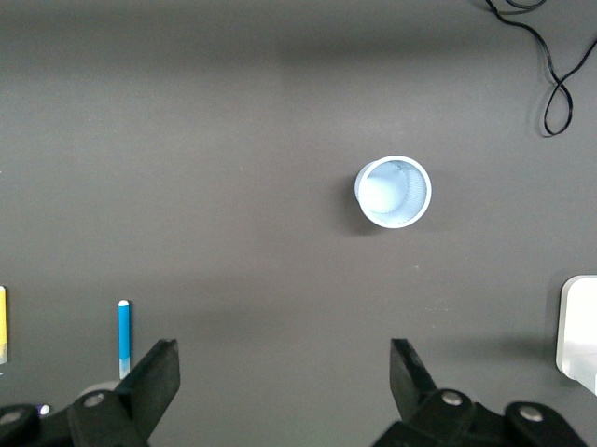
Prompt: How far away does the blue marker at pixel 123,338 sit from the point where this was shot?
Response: 583 mm

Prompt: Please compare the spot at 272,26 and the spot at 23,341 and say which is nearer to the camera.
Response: The spot at 272,26

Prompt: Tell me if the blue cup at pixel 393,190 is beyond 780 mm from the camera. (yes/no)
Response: No

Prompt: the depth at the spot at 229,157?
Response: 546 mm

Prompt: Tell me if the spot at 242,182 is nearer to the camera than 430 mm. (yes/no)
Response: No

